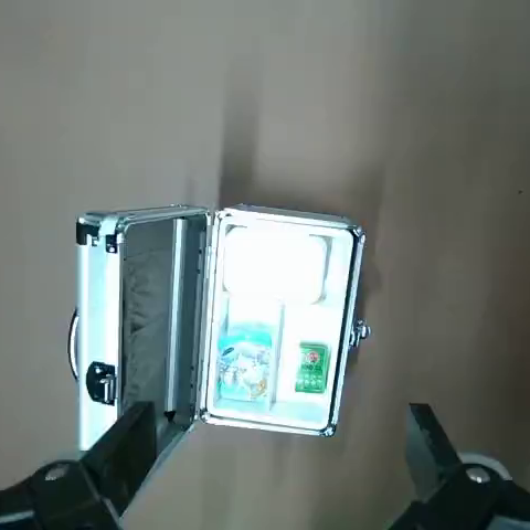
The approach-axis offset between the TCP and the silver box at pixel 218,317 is 324 millimeters.
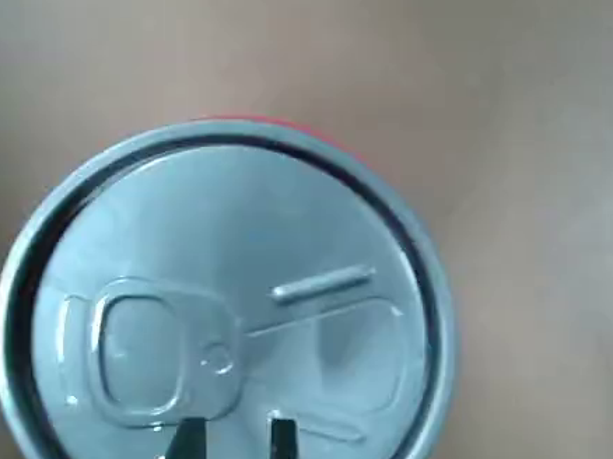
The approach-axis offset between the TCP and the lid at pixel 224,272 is 49 millimeters.
